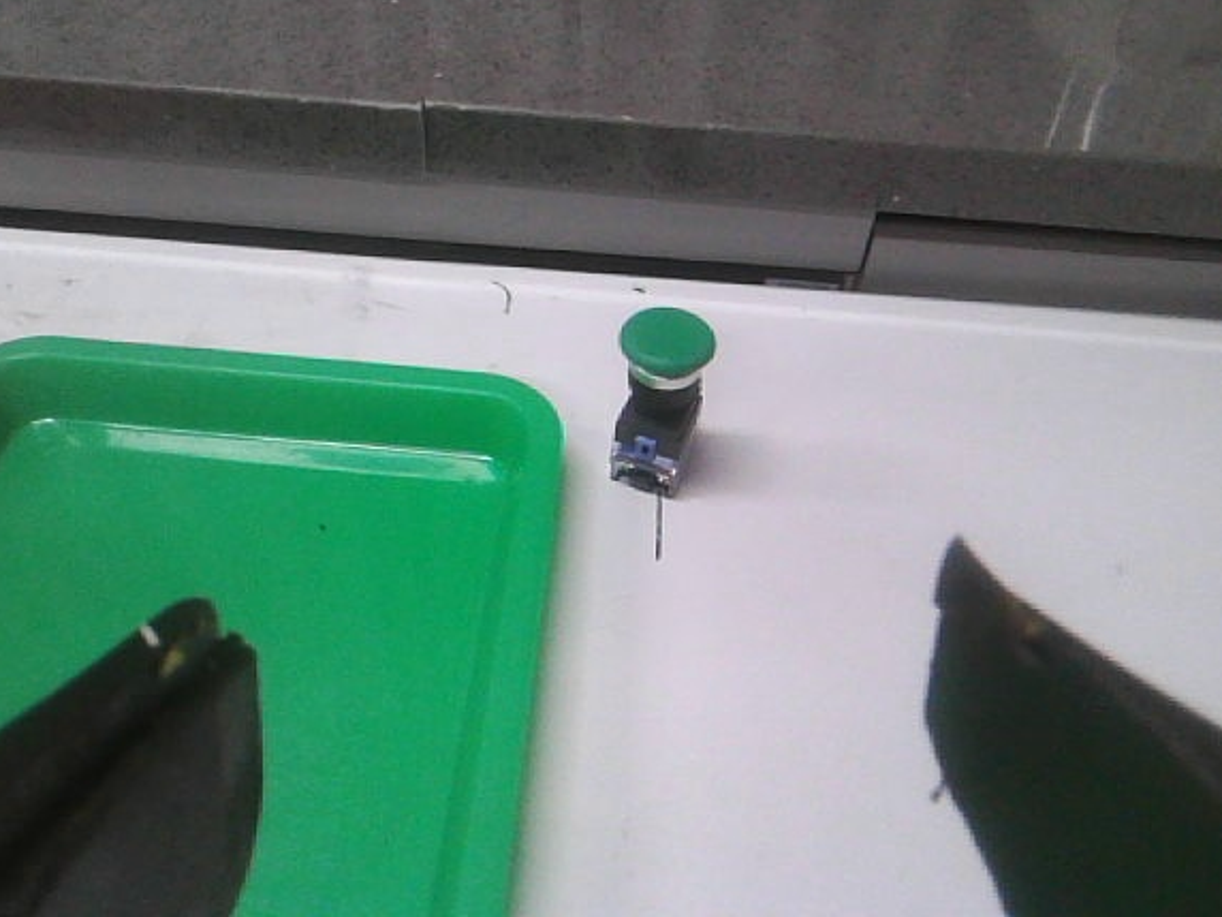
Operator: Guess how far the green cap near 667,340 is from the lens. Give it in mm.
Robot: around 409 millimetres
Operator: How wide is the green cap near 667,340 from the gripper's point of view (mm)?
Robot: around 37 millimetres
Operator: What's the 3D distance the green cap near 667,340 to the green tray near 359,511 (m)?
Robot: around 0.145 metres
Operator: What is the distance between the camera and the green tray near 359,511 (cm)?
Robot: around 43.3 centimetres
